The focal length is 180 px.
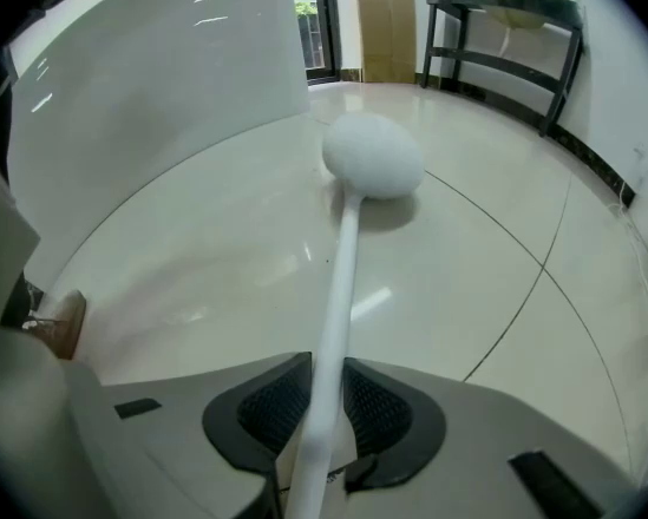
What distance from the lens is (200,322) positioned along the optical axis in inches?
6.00

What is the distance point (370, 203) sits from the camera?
0.20 meters

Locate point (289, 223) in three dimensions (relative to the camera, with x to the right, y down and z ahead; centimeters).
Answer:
(-4.0, -4.2, 20.7)

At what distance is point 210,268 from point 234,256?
32 millimetres

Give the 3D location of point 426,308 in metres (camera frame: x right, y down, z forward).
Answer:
(0.084, 0.040, 0.129)

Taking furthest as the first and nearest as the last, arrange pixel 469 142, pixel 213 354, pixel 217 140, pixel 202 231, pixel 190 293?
pixel 217 140, pixel 469 142, pixel 202 231, pixel 190 293, pixel 213 354

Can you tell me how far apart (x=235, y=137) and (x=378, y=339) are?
0.62m

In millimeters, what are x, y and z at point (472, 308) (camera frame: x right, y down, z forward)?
(127, 41, 121)

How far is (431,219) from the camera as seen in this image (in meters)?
0.18

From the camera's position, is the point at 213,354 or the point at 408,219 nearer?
the point at 213,354

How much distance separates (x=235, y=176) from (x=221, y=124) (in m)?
0.32

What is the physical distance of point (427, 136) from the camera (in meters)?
0.31

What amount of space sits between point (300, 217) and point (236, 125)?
1.613ft

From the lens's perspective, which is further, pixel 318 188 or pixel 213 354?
pixel 318 188

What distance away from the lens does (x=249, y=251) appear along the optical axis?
19.1 centimetres

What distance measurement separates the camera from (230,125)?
1.437 feet

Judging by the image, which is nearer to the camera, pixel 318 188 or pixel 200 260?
pixel 200 260

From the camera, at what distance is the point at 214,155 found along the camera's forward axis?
1.289 feet

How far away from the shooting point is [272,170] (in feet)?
0.94

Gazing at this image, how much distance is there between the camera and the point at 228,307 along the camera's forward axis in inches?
6.23

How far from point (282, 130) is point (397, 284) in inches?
19.29

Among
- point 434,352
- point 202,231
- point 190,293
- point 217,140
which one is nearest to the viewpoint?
point 434,352

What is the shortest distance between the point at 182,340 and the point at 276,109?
64.3cm
